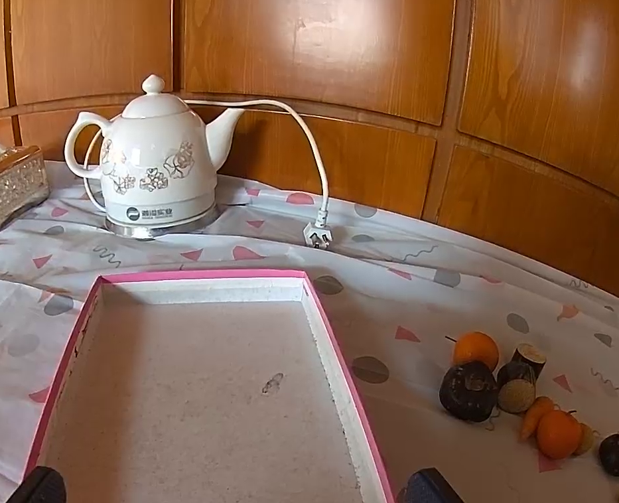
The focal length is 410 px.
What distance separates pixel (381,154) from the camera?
54.2 cm, roughly.
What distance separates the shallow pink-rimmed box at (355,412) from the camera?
22.9 cm, roughly.
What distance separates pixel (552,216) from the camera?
51.0 cm, roughly.
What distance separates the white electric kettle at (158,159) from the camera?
43.6 cm, roughly.
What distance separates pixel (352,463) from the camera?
21.9 cm, roughly.
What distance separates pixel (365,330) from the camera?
34.8 cm, roughly.
